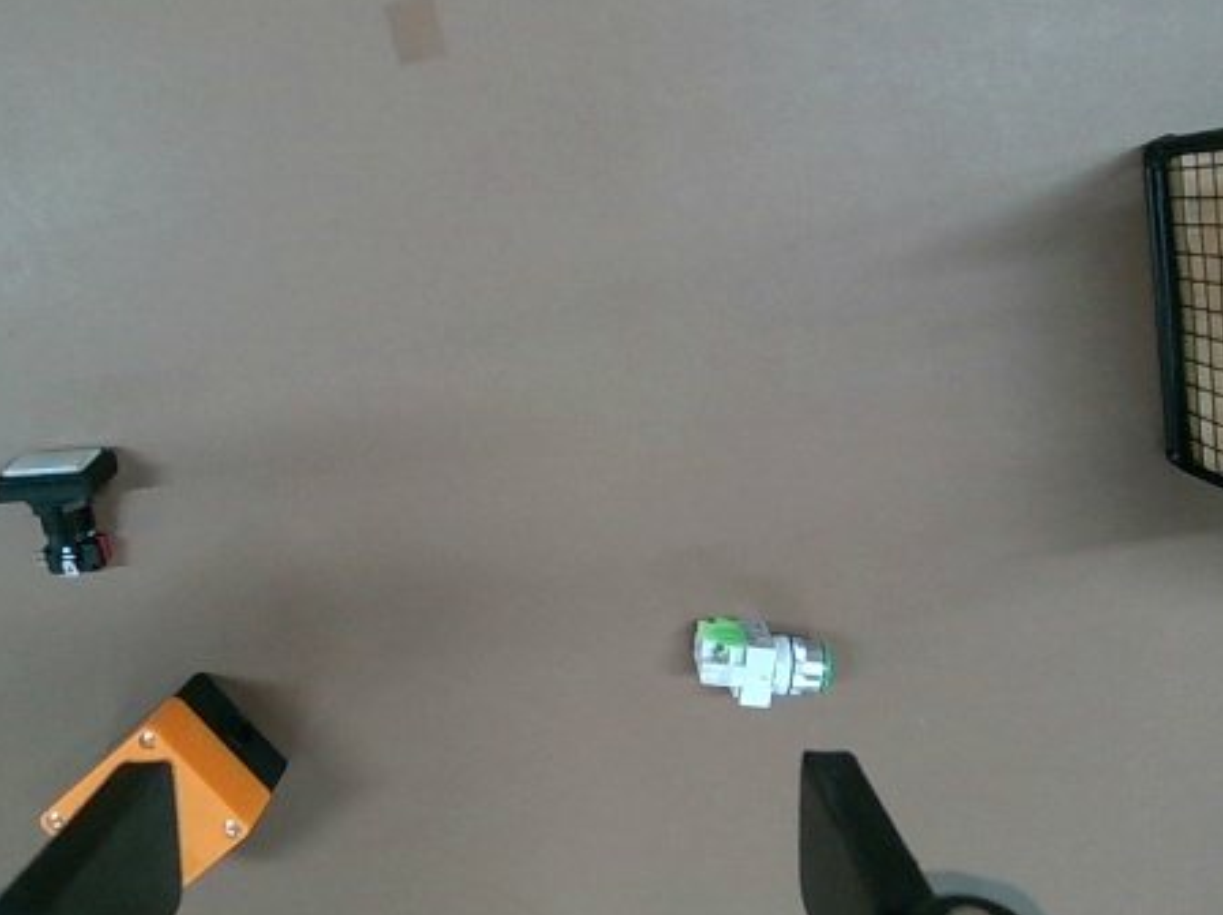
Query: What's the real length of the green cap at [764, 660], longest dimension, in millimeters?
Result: 69 mm
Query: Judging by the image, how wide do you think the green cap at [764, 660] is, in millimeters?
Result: 37 mm
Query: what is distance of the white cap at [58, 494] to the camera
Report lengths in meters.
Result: 0.507 m
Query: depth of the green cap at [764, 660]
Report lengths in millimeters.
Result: 500 mm
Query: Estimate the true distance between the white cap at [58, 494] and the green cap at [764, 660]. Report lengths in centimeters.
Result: 34.8 cm
